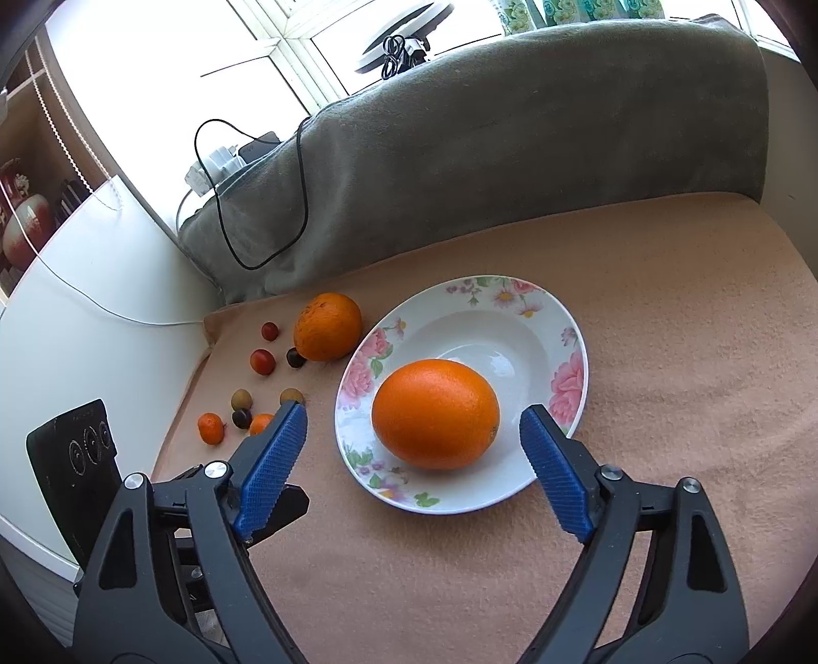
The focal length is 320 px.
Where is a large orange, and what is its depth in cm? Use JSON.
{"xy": [435, 413], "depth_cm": 15.2}
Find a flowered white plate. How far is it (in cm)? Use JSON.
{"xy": [506, 328], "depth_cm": 22.5}
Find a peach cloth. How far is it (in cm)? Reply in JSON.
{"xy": [402, 579], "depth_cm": 14.6}
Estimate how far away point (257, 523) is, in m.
0.06
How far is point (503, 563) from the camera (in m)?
0.13
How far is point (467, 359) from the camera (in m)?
0.24
